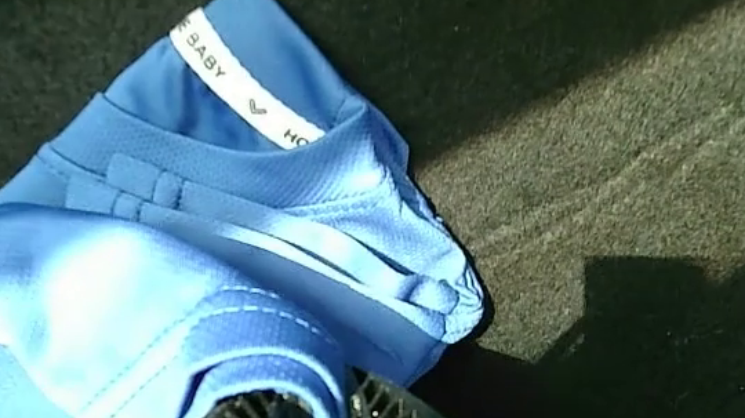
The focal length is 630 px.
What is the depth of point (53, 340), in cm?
14.8
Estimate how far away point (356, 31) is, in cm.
17.1
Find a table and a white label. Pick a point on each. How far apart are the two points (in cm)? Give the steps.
Table: at (669, 175), depth ≈ 17.4 cm
White label: at (236, 87), depth ≈ 17.2 cm
Offset across the image ≈ 12.2 cm
Depth offset = 17.4 - 17.2 = 0.2 cm
Straight-line distance = √(offset across the image² + depth offset²) = √(12.2² + 0.2²) = 12.2 cm
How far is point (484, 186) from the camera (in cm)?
17.7
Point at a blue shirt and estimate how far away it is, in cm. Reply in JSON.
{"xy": [203, 284], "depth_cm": 14.3}
